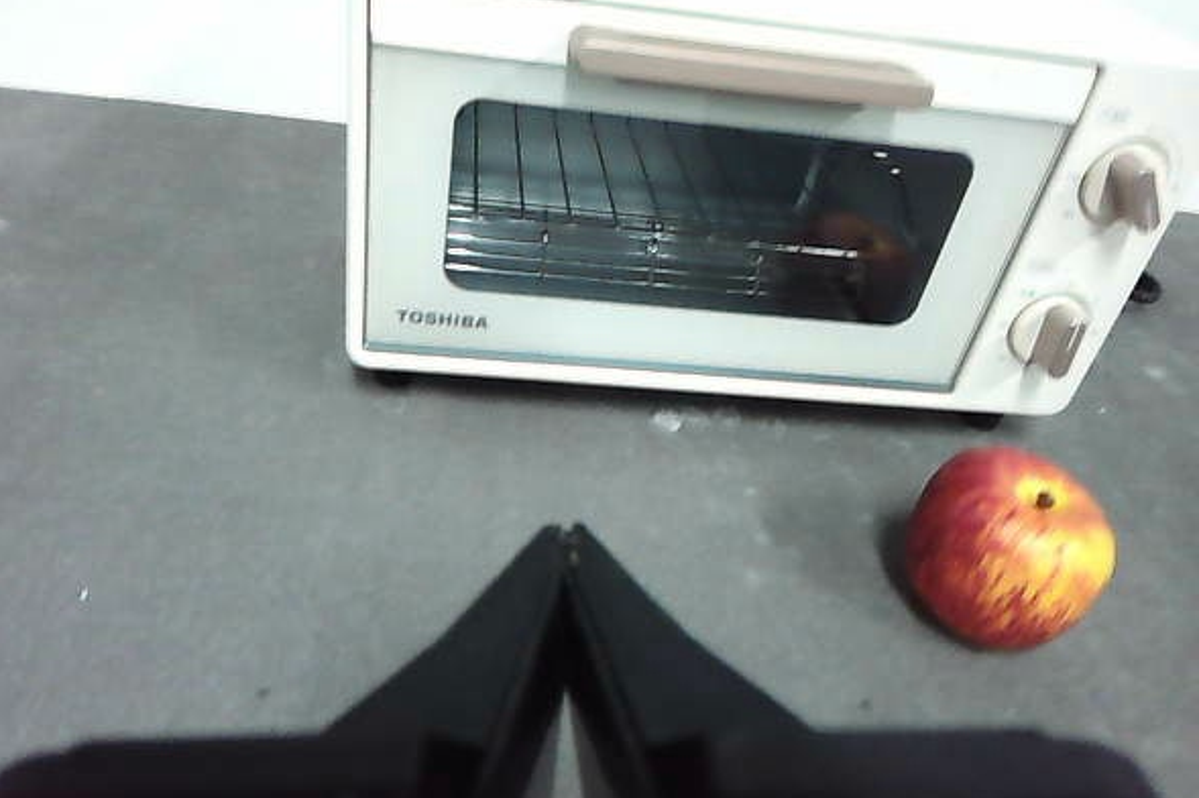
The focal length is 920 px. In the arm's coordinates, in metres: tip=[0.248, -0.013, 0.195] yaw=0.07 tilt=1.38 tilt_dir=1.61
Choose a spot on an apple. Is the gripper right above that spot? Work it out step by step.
Apple: at (1010, 548)
Where the gripper would land: below the picture
Error right in the picture ≈ 0.184 m
Error up in the picture ≈ 0.167 m
Picture right, in the arm's axes = (cos(yaw), sin(yaw)) = (cos(0.07), sin(0.07)) = (0.998, 0.070)
Picture up, in the arm's axes = (-sin(yaw), cos(yaw)) = (-0.070, 0.998)
Move = error right × picture right + error up × picture up = 0.184 × (0.998, 0.070) + 0.167 × (-0.070, 0.998) = (0.172, 0.180) m
New position = tip + move = (0.248, -0.013) + (0.172, 0.180) = (0.420, 0.167) m
Distance to move = √(0.172² + 0.180²) = 0.249 m
Lined up (within 0.02 m)? 0.249 ≥ 0.02, so no
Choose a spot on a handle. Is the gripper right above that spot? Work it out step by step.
Handle: at (599, 49)
Where the gripper would land: below the picture
Error right in the picture ≈ 0.011 m
Error up in the picture ≈ 0.252 m
Picture right, in the arm's axes = (cos(yaw), sin(yaw)) = (cos(0.07), sin(0.07)) = (0.998, 0.070)
Picture up, in the arm's axes = (-sin(yaw), cos(yaw)) = (-0.070, 0.998)
Move = error right × picture right + error up × picture up = 0.011 × (0.998, 0.070) + 0.252 × (-0.070, 0.998) = (-0.007, 0.252) m
New position = tip + move = (0.248, -0.013) + (-0.007, 0.252) = (0.241, 0.239) m
Distance to move = √((-0.007)² + 0.252²) = 0.252 m
Lined up (within 0.02 m)? 0.252 ≥ 0.02, so no
